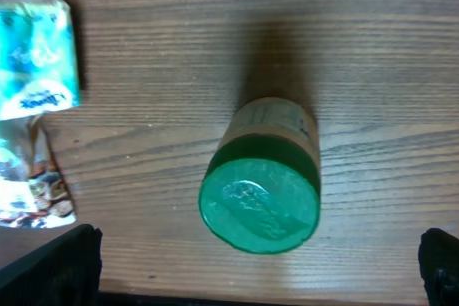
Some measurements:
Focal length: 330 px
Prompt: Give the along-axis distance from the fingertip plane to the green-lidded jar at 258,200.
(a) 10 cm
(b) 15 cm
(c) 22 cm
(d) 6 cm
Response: d

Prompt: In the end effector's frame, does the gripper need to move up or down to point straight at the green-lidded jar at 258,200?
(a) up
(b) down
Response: b

